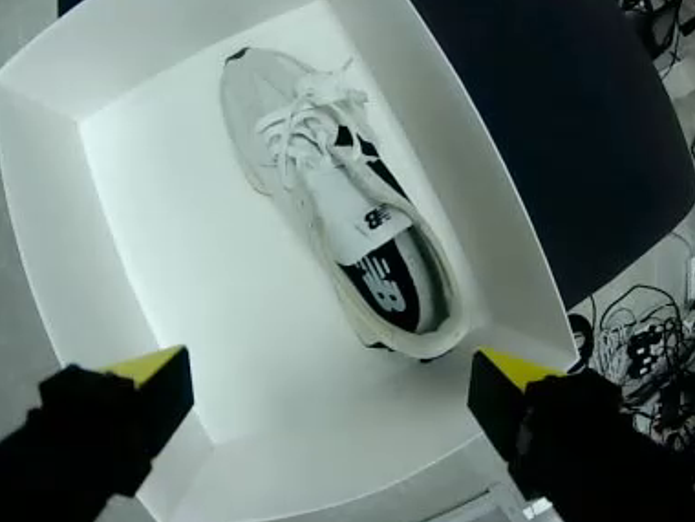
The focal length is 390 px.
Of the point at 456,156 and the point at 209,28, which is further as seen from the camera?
the point at 209,28

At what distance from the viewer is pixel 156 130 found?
0.329 m

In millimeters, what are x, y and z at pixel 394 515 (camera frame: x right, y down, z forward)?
(179, 928, 1172)

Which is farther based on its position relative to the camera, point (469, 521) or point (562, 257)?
point (469, 521)

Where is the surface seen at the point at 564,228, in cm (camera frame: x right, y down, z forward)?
(22.5, -2.9, 35.3)

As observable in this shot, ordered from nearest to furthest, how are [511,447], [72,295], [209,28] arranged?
[511,447] < [72,295] < [209,28]

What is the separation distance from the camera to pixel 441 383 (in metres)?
0.293

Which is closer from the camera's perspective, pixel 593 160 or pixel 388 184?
pixel 388 184

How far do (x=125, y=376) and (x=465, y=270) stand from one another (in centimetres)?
31.5

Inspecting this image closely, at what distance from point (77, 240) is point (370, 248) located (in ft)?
0.794

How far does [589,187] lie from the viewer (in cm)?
35.4

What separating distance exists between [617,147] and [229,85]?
0.421m

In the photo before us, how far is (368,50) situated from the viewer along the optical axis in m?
0.310

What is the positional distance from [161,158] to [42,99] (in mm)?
138

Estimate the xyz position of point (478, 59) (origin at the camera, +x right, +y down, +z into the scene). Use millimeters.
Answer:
(139, -204, 344)

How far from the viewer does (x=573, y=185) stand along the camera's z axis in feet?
1.157

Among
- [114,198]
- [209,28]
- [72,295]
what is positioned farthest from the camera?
[114,198]

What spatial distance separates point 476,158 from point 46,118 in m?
0.369

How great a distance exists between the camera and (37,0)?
0.983 metres

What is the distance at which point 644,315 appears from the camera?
115.7 cm

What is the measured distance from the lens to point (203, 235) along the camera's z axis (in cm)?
33.5

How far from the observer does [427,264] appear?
292 millimetres

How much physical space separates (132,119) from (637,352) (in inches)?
63.49
